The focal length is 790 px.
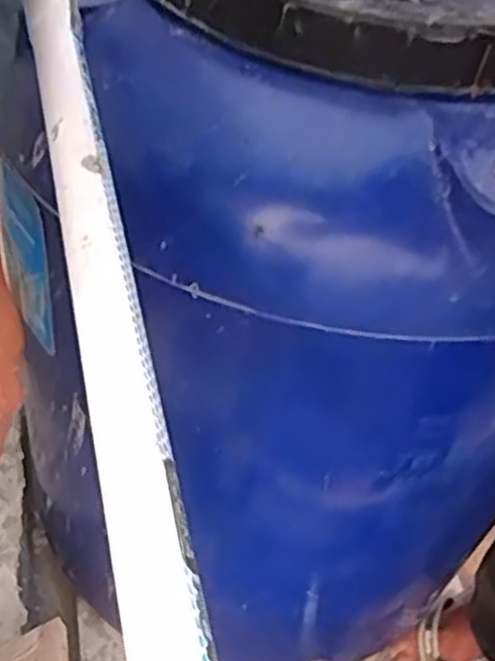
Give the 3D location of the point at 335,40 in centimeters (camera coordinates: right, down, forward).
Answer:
(5.2, -18.2, 55.1)

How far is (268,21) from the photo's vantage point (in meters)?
0.555

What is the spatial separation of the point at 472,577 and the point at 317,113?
0.799 m

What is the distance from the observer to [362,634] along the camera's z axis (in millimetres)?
1022

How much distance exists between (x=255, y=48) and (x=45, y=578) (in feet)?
3.096

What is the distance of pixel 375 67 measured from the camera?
0.550 meters

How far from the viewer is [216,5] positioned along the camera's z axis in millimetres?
566

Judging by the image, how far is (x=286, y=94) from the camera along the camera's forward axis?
0.563m

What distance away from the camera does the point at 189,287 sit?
566mm

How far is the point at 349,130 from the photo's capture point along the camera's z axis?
55.7cm

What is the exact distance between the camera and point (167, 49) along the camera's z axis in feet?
1.947

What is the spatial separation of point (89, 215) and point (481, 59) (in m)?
0.326

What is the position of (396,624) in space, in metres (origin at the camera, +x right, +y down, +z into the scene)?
(0.196, 0.392, 1.052)

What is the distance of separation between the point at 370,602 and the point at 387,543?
6.60 inches

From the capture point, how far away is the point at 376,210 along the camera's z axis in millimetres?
544

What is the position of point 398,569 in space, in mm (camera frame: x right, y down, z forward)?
(170, 274, 913)

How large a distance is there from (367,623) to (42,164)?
0.712 m

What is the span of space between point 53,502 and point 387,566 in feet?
1.391
